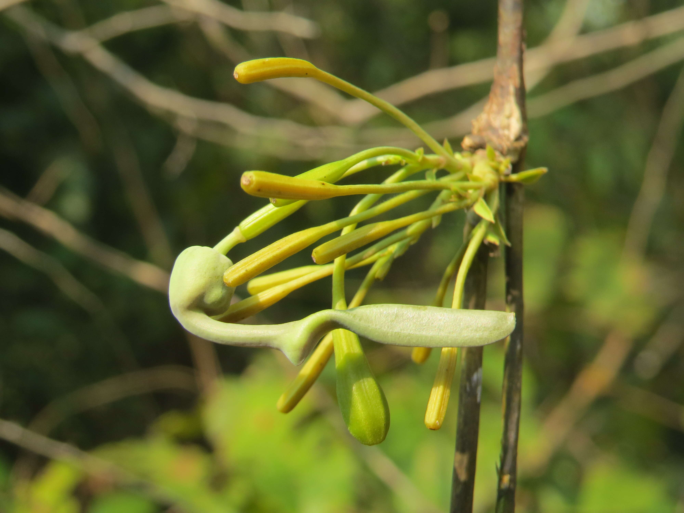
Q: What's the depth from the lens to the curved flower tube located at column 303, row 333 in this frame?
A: 74mm
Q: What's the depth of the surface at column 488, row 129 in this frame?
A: 98mm
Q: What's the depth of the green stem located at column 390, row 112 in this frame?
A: 91mm
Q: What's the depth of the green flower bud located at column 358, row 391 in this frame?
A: 78mm
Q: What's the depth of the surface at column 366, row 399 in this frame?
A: 78mm
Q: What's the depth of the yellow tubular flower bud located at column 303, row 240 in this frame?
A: 82mm
